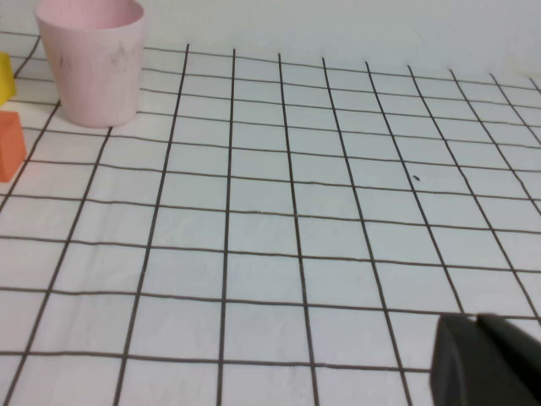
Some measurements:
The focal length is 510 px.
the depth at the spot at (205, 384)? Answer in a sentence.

That's 10.9 in.

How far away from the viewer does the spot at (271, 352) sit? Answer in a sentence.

That's 11.7 in.

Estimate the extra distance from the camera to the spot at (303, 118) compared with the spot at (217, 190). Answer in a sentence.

The gap is 3.6 in.

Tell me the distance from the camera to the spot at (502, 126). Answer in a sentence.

It's about 20.6 in away.

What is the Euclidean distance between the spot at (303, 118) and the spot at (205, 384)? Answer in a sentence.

It's about 11.2 in.

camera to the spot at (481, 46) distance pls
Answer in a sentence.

It's roughly 23.0 in from the lens.

